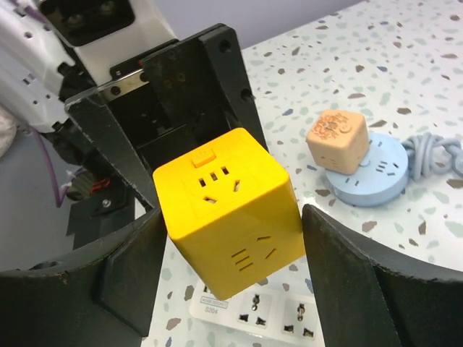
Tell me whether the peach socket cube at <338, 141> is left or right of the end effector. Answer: right
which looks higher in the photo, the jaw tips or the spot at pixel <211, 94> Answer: the spot at pixel <211, 94>
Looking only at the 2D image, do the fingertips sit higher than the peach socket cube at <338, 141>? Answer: no
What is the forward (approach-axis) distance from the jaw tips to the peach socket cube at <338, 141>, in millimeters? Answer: 160 mm
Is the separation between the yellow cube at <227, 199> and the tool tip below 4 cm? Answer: yes
